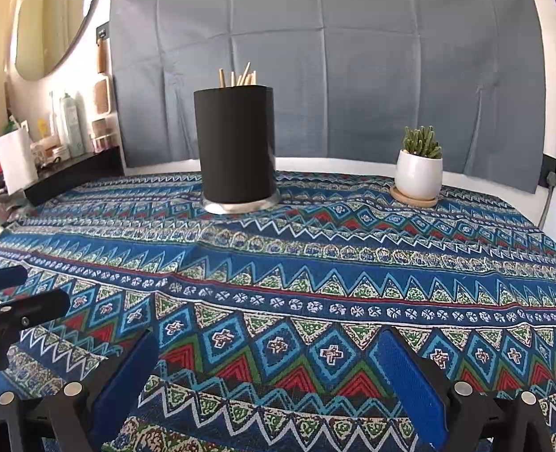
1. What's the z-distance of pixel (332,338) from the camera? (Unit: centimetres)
16.5
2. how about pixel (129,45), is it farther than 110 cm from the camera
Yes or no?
no
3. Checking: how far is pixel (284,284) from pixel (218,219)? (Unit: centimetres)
14.5
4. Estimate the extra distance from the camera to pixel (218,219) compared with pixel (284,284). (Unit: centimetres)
10.9
